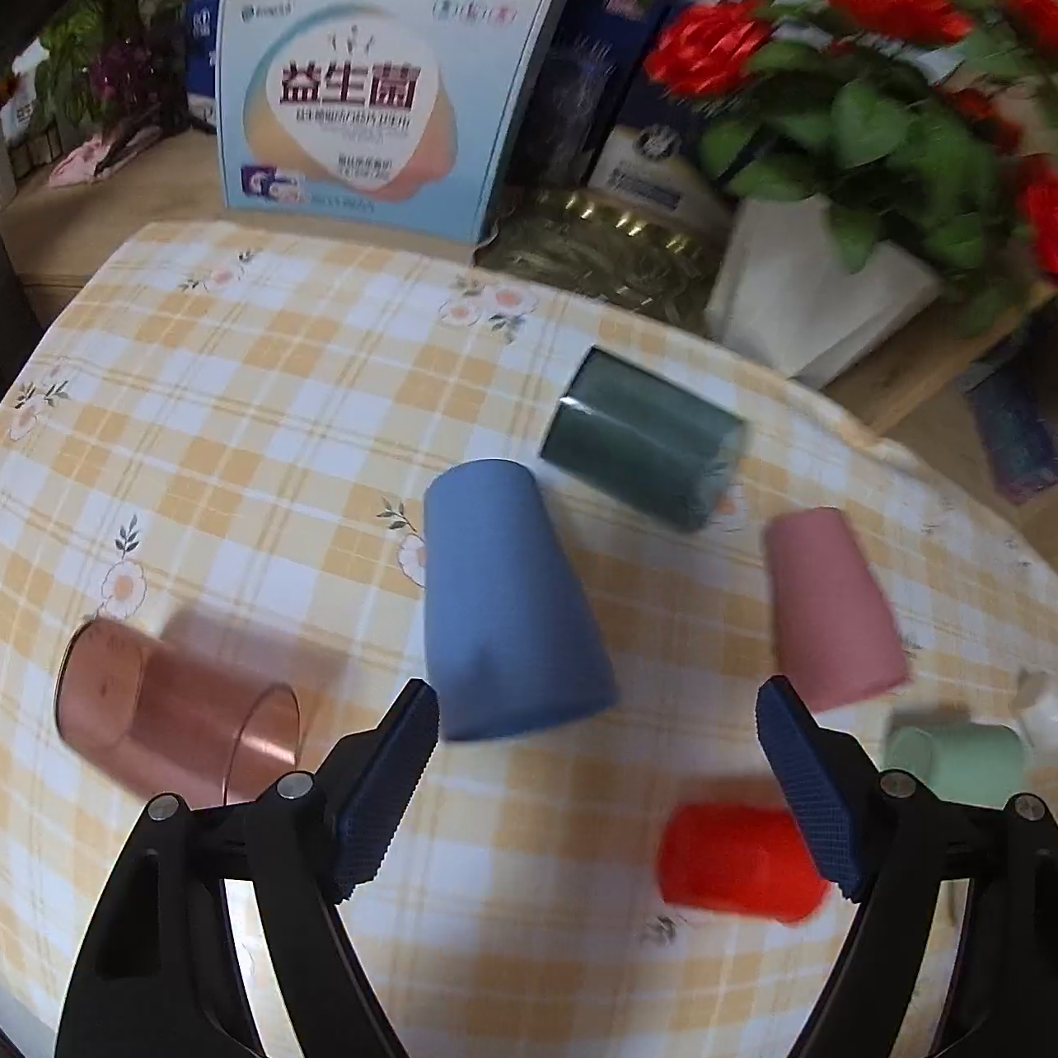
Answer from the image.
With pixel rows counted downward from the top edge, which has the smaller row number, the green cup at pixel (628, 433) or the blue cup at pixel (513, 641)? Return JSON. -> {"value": "the green cup"}
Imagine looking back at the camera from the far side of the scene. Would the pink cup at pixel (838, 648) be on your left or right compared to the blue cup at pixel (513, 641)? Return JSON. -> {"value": "left"}
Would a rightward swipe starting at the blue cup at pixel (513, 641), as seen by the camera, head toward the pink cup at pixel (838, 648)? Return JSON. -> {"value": "yes"}
